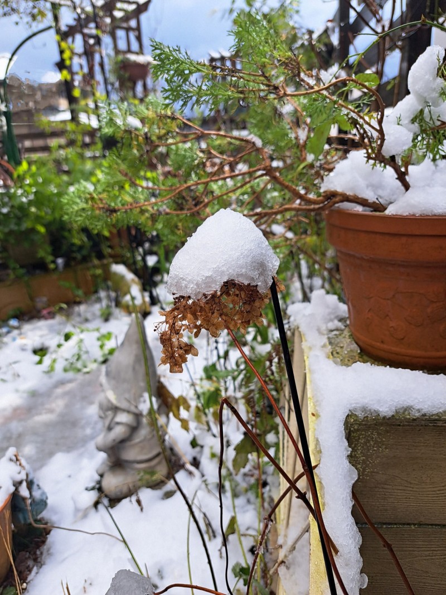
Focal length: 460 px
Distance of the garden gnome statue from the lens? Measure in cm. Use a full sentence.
The distance between the lens and the garden gnome statue is 98.2 cm.
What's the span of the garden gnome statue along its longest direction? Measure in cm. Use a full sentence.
The real-world length of the garden gnome statue comes to approximately 38.8 cm.
